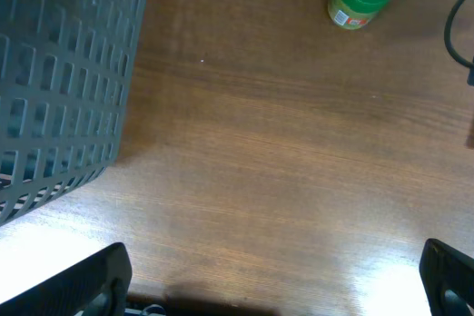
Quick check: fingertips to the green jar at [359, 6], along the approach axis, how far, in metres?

0.317

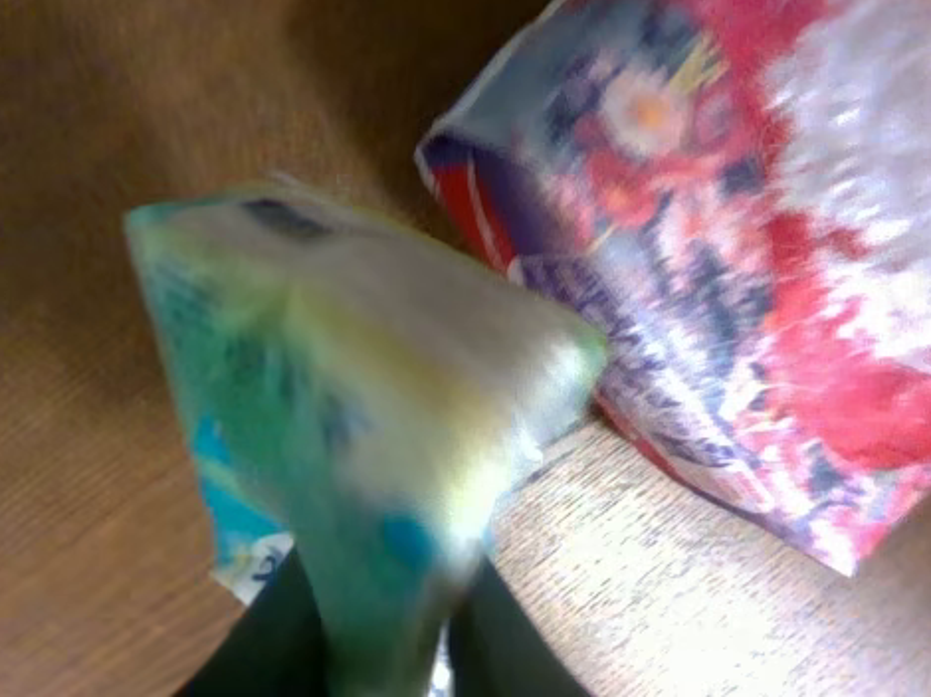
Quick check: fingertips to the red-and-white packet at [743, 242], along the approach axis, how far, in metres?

0.038

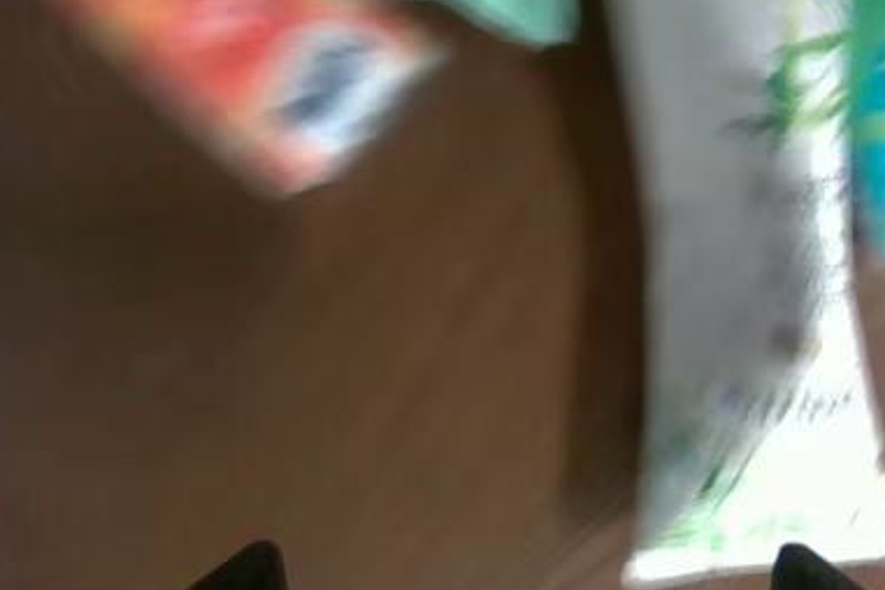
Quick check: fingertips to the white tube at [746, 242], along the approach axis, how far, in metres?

0.115

